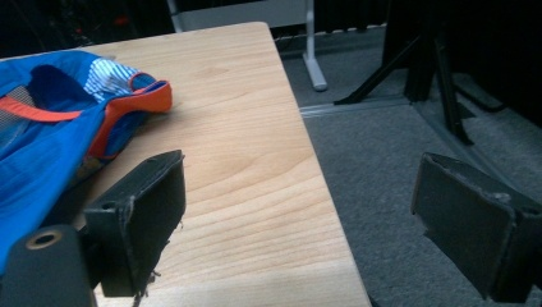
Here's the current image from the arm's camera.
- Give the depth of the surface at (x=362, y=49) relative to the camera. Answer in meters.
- It's about 1.813 m away.
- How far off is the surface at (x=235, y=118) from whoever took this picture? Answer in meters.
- Looks like 0.235 m.
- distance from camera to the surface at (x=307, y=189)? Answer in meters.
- Close to 0.166 m.
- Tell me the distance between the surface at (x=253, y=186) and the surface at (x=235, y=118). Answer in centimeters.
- Approximately 8.2 cm.
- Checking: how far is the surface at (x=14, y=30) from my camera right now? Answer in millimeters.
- Roughly 1224 mm from the viewpoint.
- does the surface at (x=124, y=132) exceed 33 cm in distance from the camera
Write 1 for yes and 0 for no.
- 0
